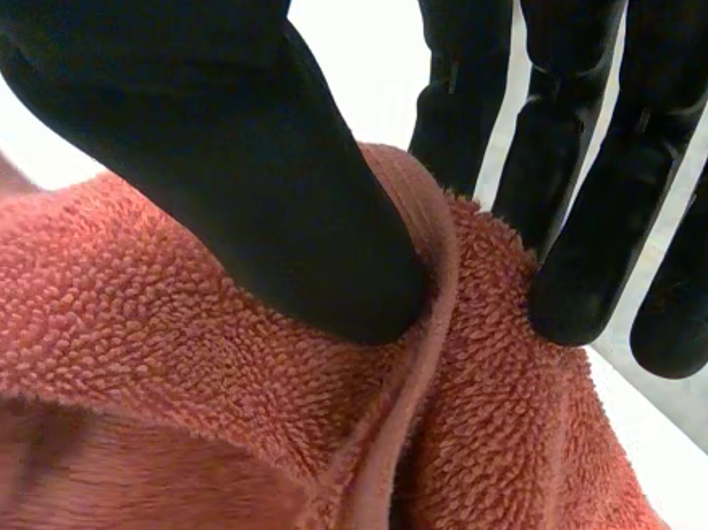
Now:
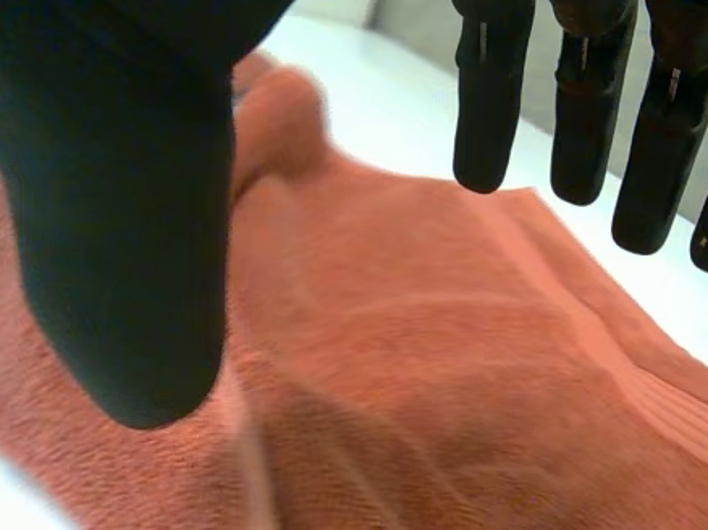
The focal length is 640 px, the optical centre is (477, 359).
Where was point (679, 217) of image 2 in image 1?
[677, 431]
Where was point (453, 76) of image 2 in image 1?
hidden
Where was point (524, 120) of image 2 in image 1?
hidden
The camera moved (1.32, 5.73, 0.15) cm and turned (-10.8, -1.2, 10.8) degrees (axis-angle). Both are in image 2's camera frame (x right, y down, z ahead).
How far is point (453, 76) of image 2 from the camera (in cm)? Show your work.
In image 1: hidden, so can't triangulate
Depth ~ 83.0 cm
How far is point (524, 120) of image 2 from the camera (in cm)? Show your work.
In image 1: hidden, so can't triangulate
Depth ~ 77.7 cm
